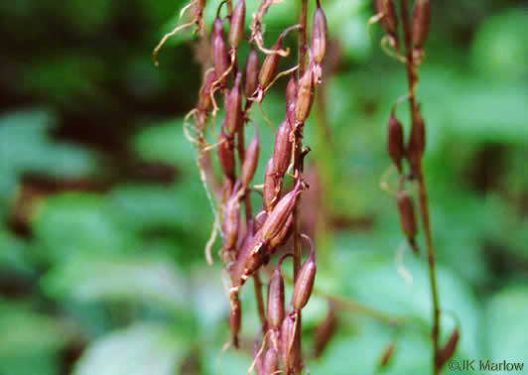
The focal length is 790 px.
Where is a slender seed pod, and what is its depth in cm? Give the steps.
Position in the image: (305, 280)
Edge pixels: (298, 309), (311, 240)
Size in pixels = sqrt((311 - 298)**2 + (309 - 240)**2) = 70 px
True size ~ 1.4 cm
Distance = focal length * true size / size in pixels = 790 * 1.4 / 70 = 15.8 cm
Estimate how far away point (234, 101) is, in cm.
16.9
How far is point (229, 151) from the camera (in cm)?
17.9
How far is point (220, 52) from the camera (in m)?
0.169
